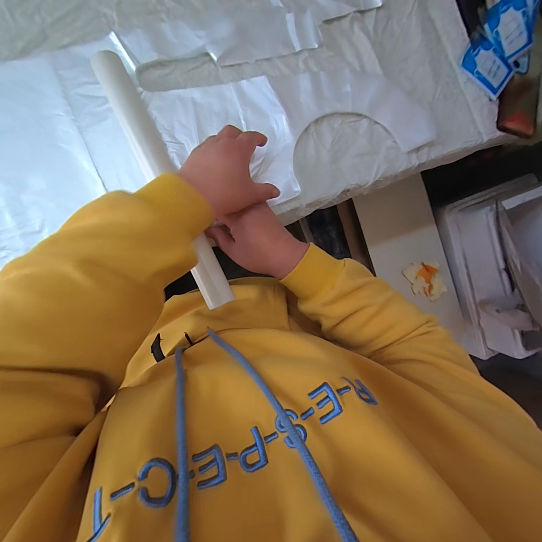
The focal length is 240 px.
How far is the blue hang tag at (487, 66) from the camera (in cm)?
41.7
